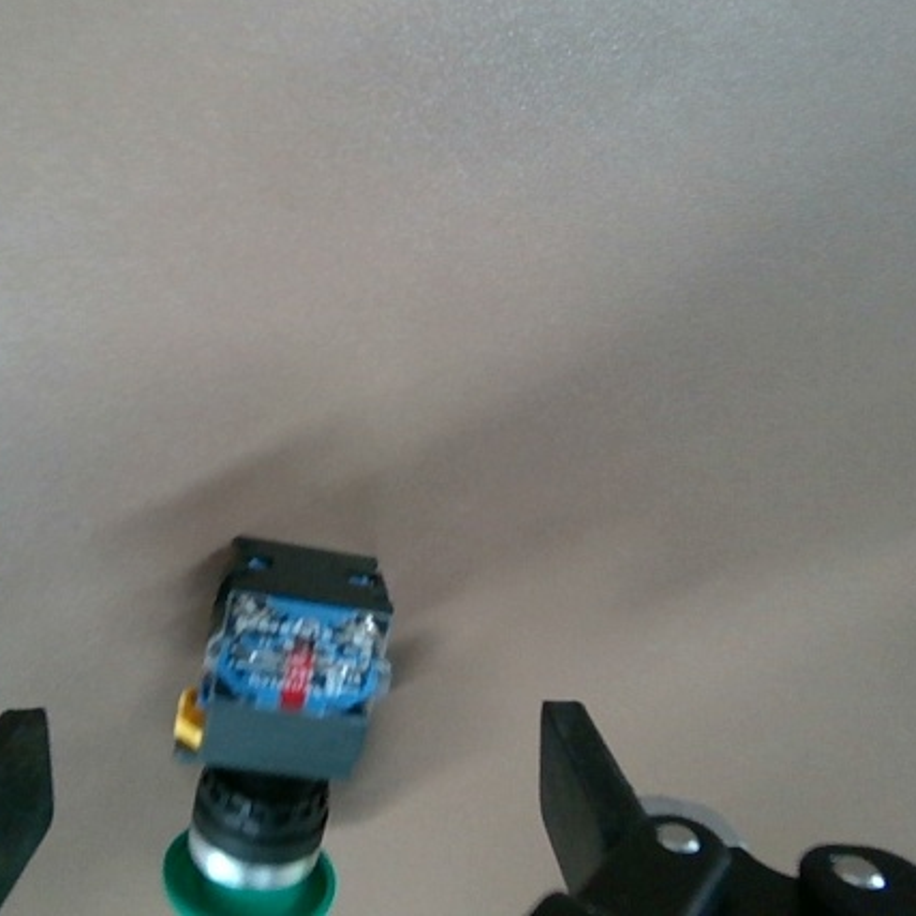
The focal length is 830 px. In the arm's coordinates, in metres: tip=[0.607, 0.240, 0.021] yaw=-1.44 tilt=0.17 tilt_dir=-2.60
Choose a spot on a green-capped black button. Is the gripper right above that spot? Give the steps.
Green-capped black button: at (282, 713)
Where the gripper would land: (299, 724)
Offset right in the picture ≈ -0.004 m
Offset up in the picture ≈ 0.003 m
Picture right, in the arm's axes = (cos(yaw), sin(yaw)) = (cos(-1.44), sin(-1.44)) = (0.130, -0.991)
Picture up, in the arm's axes = (-sin(yaw), cos(yaw)) = (0.991, 0.130)
Move = offset right * picture right + offset up * picture up = -0.004 * (0.130, -0.991) + 0.003 * (0.991, 0.130) = (0.002, 0.004) m
New position = tip + move = (0.607, 0.240) + (0.002, 0.004) = (0.609, 0.244) m
Length of the move = sqrt(0.002^2 + 0.004^2) = 0.004 m
Lined up (within 0.02 m)? 0.004 < 0.02, so yes
